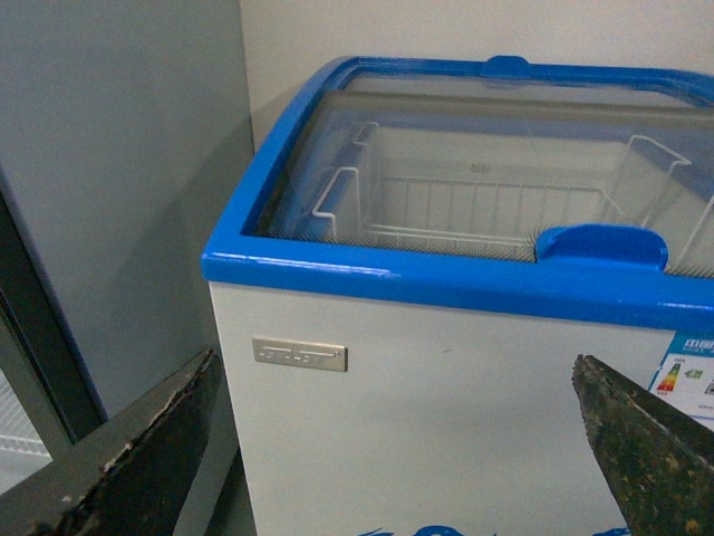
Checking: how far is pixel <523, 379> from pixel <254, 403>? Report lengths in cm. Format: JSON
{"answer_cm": 20.8}
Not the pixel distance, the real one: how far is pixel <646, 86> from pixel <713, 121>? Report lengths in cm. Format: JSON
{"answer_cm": 14.9}
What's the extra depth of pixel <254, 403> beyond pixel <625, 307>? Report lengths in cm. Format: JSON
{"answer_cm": 10.2}
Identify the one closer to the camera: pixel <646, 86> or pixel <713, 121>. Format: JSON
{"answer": "pixel <713, 121>"}
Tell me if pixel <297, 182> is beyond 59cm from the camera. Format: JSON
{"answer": false}
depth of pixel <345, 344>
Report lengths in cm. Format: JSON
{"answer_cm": 31.2}
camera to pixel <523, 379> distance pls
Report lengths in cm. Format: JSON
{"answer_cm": 30.3}
